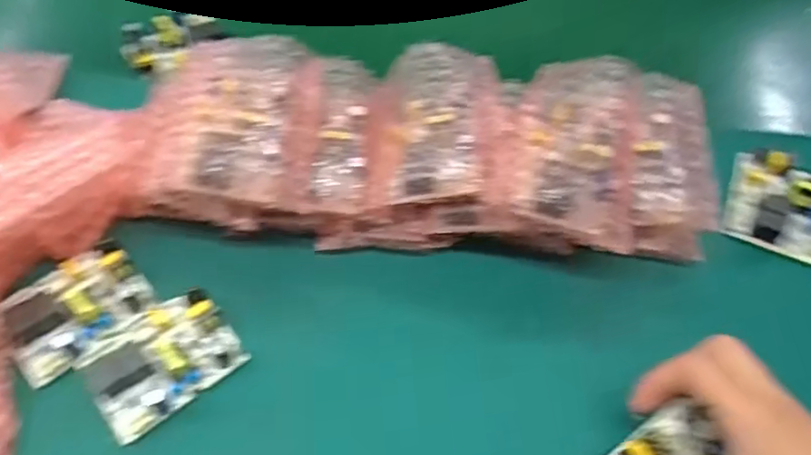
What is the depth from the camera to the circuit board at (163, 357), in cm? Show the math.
Edges: (94, 402), (220, 313)
Physical size across the view ≈ 9.0 cm
Size in the image = √((220 − 94)² + (402 − 313)²) = 154 px
Focal length ≈ 630 px
Distance from the camera = focal length × physical size ÷ size in the image = 630 × 9.0 ÷ 154 = 36.8 cm
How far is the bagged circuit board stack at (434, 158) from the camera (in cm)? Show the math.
Edges: (436, 41), (433, 248)
Physical size across the view ≈ 14.0 cm
Size in the image = √((436 − 433)² + (248 − 41)²) = 207 px
Distance from the camera = focal length × physical size ÷ size in the image = 630 × 14.0 ÷ 207 = 42.6 cm
